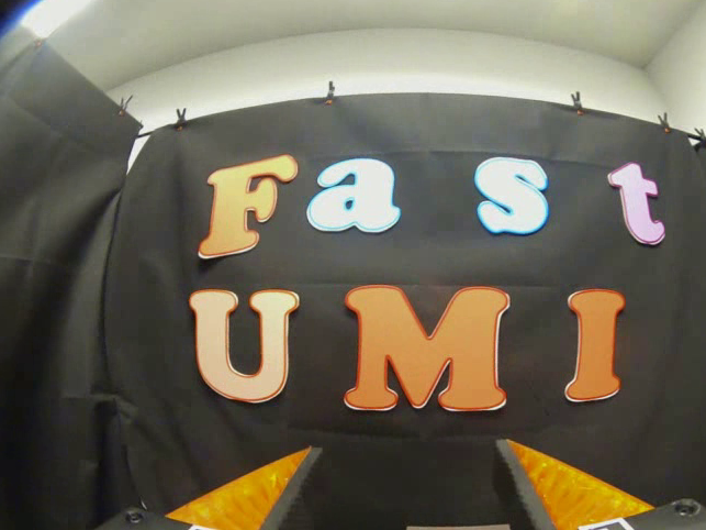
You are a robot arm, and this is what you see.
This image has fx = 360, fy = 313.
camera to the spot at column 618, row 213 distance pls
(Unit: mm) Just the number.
841

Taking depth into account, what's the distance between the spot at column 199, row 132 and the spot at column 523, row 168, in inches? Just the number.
47.1

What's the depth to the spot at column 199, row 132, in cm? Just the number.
127.1

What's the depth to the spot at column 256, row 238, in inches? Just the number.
38.9

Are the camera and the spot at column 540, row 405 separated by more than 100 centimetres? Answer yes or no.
no

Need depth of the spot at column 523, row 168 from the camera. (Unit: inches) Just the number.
37.5

